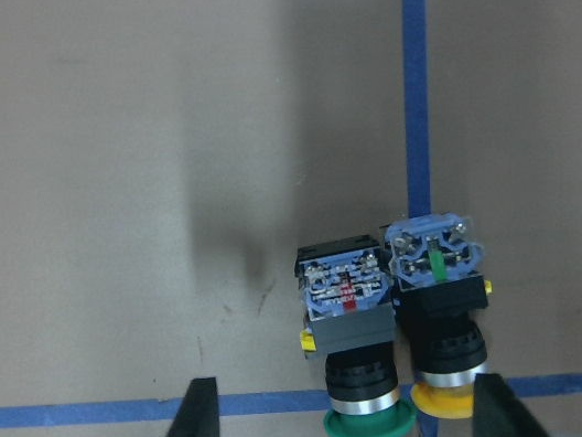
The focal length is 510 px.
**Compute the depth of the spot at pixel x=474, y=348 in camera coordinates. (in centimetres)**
19.9 centimetres.

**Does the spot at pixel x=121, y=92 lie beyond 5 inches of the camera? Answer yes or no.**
Yes.

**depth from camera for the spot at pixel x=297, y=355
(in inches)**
9.1 inches.

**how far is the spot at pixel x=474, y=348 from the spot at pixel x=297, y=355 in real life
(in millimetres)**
77 millimetres.

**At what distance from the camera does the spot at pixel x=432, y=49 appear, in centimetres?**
21.5 centimetres.

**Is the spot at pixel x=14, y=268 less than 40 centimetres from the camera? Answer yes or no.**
Yes.

